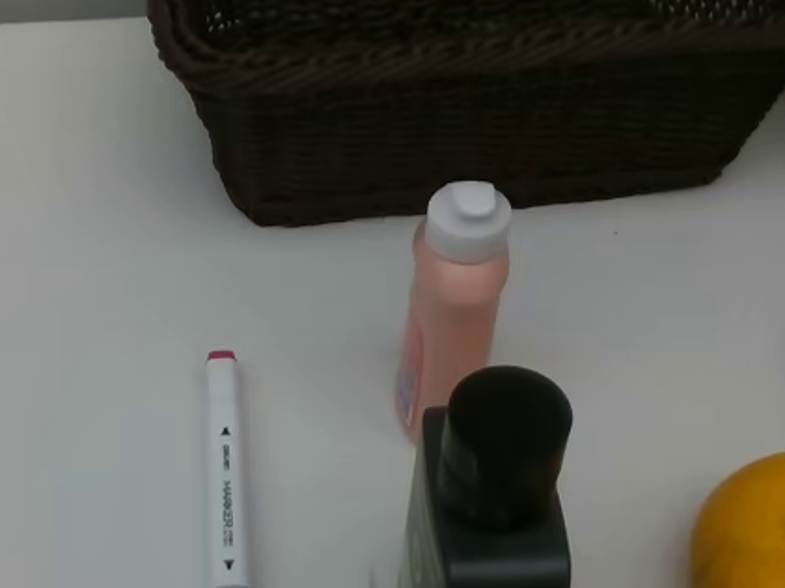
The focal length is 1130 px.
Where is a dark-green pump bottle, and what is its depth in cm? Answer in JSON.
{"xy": [489, 551], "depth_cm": 30.1}
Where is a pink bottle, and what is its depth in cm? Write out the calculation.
Location: (455, 308)
Edges: (409, 305), (496, 315)
Size in pixels = sqrt((496 - 409)^2 + (315 - 305)^2) = 88 px
True size ≈ 3.1 cm
Distance from the camera = focal length * true size / size in pixels = 1130 * 3.1 / 88 = 39.8 cm
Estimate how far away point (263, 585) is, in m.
0.417
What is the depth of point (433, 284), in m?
0.389
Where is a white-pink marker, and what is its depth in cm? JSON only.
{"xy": [228, 527], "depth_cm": 41.5}
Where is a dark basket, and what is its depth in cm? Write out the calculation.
Location: (463, 105)
Edges: (196, 110), (769, 110)
Size in pixels = 769 - 196 = 573 px
True size ≈ 24.9 cm
Distance from the camera = focal length * true size / size in pixels = 1130 * 24.9 / 573 = 49.1 cm
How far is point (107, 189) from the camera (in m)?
0.551
